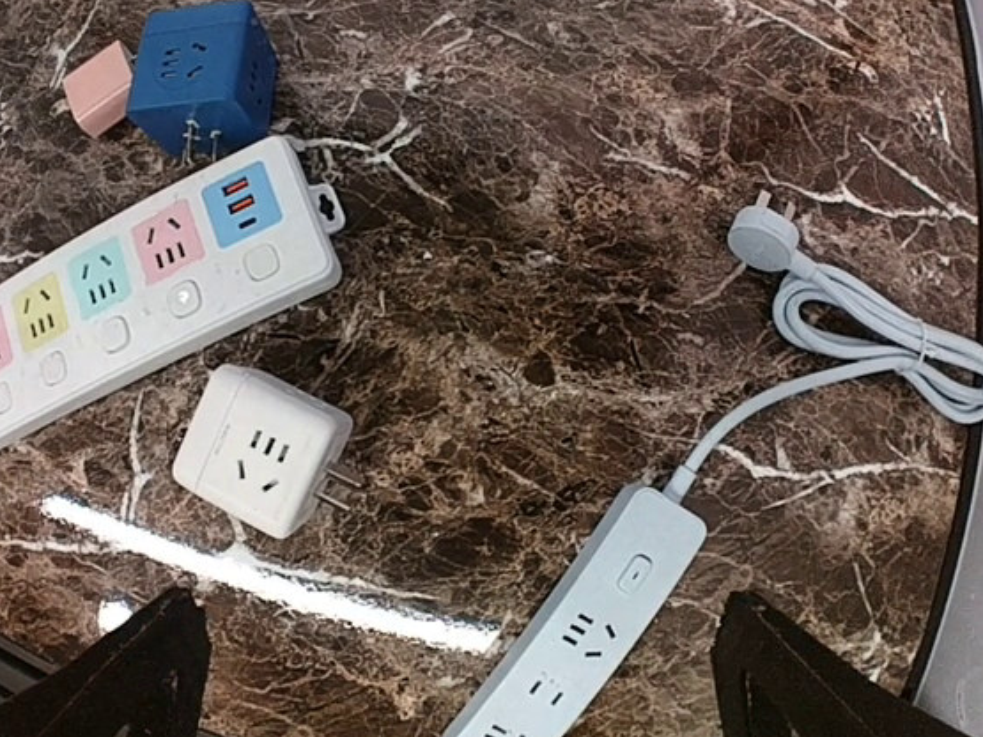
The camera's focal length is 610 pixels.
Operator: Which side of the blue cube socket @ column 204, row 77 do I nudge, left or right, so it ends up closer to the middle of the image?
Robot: left
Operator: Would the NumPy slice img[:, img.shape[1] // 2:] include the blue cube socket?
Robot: no
